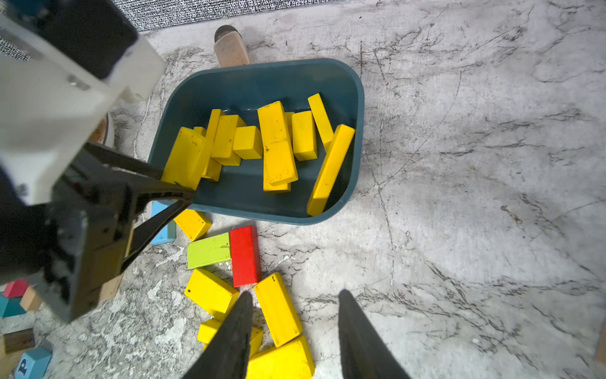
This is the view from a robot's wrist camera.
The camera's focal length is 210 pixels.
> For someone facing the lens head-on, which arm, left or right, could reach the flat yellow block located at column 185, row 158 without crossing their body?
right
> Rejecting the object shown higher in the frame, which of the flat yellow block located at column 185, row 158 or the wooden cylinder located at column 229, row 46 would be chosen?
the flat yellow block
